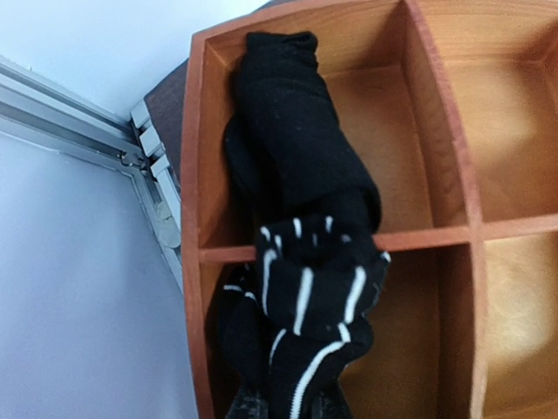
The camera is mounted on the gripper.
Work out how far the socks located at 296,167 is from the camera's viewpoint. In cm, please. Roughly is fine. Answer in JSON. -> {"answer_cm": 9}
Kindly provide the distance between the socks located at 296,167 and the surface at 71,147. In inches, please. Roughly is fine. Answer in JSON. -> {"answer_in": 7}
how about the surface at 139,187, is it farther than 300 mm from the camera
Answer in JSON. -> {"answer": false}
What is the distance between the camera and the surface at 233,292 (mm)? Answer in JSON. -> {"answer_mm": 90}
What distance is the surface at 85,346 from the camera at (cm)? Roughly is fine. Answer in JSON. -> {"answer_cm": 11}
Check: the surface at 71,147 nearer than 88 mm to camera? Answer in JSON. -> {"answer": false}
